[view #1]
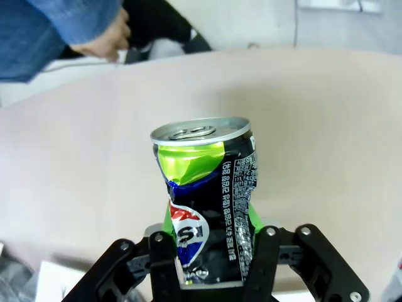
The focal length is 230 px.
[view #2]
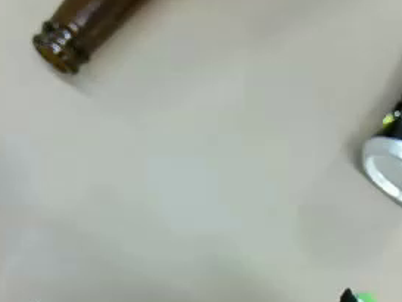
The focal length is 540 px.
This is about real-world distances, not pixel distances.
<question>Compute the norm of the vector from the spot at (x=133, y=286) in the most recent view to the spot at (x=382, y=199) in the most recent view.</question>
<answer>0.122m</answer>
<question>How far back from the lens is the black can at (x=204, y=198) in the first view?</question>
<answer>0.105m</answer>
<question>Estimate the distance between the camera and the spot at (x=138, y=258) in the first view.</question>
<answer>0.100m</answer>
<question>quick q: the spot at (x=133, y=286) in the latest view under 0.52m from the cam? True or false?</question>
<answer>true</answer>
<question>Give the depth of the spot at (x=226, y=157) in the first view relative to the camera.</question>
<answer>0.100m</answer>
